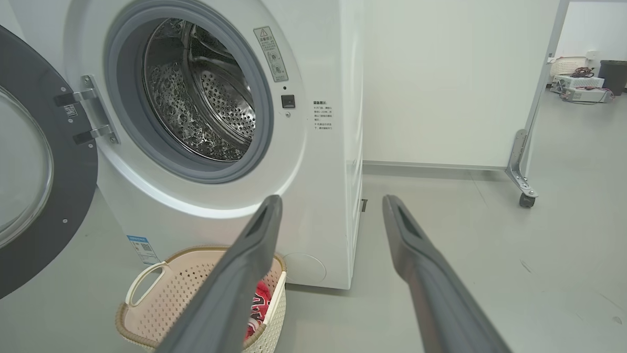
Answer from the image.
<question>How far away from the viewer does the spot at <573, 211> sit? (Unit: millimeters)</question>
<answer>approx. 744 mm</answer>
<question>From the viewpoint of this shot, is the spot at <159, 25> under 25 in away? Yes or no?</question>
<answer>yes</answer>
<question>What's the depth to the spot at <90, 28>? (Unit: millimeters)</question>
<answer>approx. 390 mm</answer>
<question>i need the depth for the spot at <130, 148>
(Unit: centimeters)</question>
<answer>approx. 49.4 cm</answer>
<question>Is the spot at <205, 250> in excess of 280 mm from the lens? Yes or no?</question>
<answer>yes</answer>
